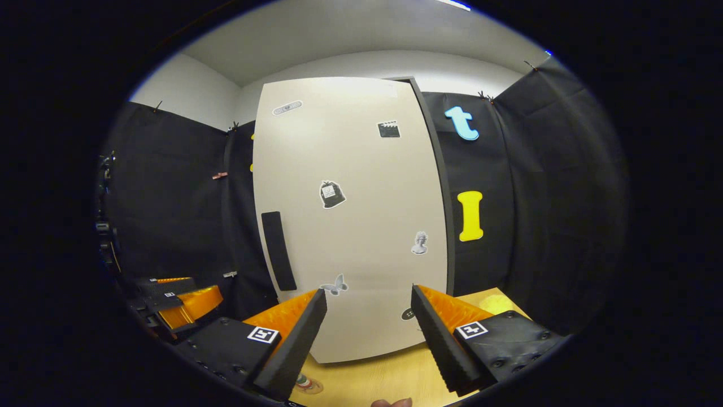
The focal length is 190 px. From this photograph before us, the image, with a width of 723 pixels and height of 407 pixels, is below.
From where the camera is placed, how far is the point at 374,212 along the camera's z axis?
1.026 ft

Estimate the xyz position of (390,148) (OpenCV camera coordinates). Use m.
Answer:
(0.051, -0.126, 0.320)

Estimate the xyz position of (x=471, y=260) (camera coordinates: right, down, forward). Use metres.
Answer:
(0.584, 0.323, 0.814)

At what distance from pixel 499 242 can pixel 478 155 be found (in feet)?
1.793

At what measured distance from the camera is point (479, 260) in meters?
0.804

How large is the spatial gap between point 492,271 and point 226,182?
1.445 meters

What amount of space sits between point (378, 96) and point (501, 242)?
989mm

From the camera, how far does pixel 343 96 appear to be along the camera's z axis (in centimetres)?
30.2

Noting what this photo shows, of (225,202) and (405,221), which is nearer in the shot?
(405,221)

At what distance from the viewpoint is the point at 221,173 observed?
603mm

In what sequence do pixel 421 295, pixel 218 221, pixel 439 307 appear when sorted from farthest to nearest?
pixel 218 221 > pixel 421 295 > pixel 439 307

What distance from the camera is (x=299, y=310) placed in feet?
0.335

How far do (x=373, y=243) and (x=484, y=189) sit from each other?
78.5 cm

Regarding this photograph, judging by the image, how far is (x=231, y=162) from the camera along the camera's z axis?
63.8 cm

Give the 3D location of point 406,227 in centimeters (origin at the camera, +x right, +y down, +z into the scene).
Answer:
(8.1, 4.1, 32.4)

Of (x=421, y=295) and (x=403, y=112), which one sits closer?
(x=421, y=295)

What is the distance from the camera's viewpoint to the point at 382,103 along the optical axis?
0.319 m

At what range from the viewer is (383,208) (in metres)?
0.316

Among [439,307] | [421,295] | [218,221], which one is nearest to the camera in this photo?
[439,307]

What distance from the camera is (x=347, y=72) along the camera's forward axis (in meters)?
0.838

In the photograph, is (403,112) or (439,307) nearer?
(439,307)

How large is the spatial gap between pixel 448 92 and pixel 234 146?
1.190 m

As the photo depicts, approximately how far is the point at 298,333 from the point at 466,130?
1.048 metres
